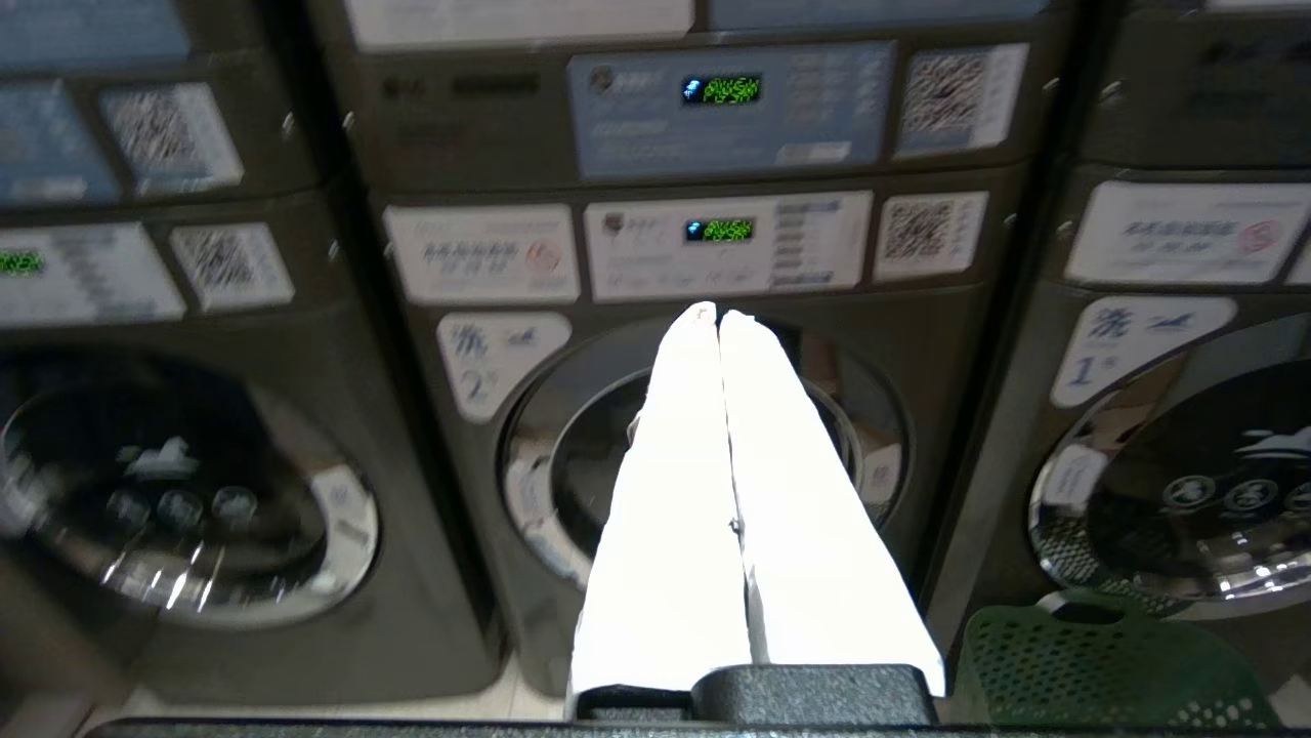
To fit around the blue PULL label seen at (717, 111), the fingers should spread 104 mm.
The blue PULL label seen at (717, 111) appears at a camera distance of 596 mm.
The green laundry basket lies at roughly 1052 mm from the camera.
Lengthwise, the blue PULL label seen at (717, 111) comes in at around 280 mm.
